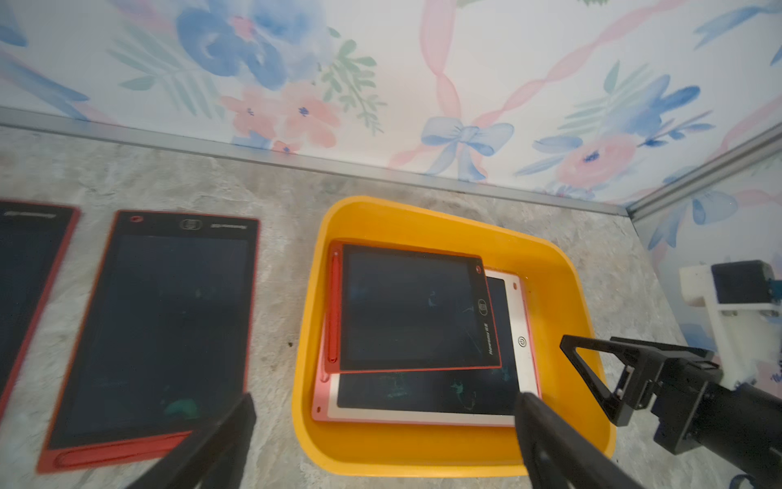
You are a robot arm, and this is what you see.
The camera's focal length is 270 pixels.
Q: lateral offset of the red tablet near (411, 316) from the end effector's fingertips. I need it in centimetres. A rough figure will do. Say it as you would aloud. Right three centimetres.
how far ahead of the gripper tips is the red tablet near (411, 316) along its axis
I need it in centimetres. A rough figure will do. Say it as you would aloud. Twenty-one centimetres.
